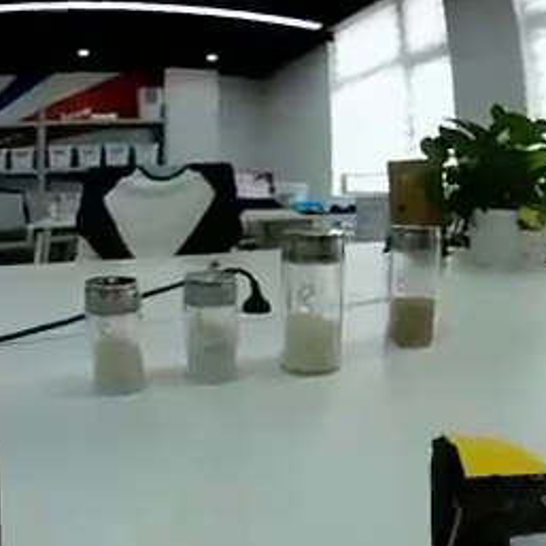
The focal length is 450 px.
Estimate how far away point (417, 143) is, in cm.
321.3
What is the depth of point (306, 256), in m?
0.36
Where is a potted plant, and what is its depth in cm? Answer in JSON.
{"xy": [498, 177], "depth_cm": 83.0}
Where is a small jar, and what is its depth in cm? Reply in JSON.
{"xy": [315, 253], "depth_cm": 35.6}
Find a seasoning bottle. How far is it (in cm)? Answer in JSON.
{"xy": [211, 289], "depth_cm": 34.9}
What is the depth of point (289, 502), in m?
0.20
